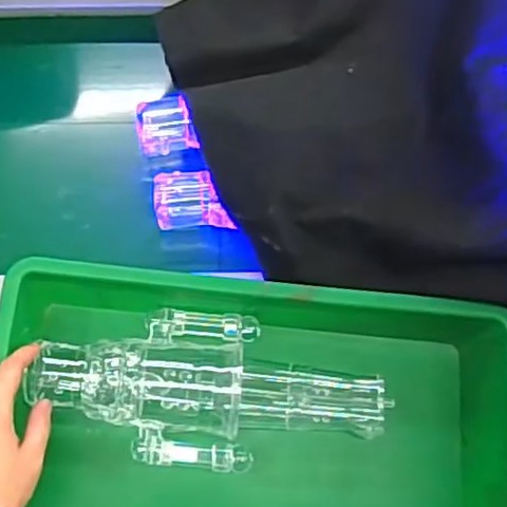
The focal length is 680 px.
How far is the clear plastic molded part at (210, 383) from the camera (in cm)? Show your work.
Edges: (26, 373), (389, 411)
Real size ≈ 30.8 cm
Apparent size = √((389 − 26)² + (411 − 373)²) = 365 px
Depth = focal length × real size / apparent size = 680 × 30.8 / 365 = 57.4 cm
